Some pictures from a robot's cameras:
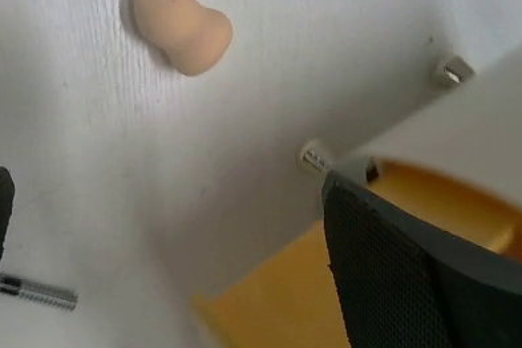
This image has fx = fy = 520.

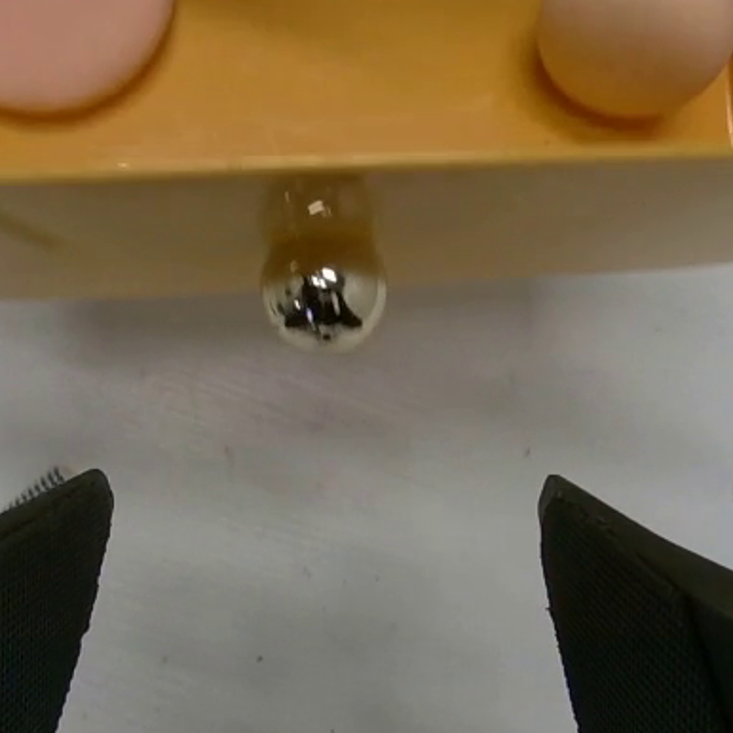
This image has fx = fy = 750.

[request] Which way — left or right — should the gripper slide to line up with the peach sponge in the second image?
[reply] right
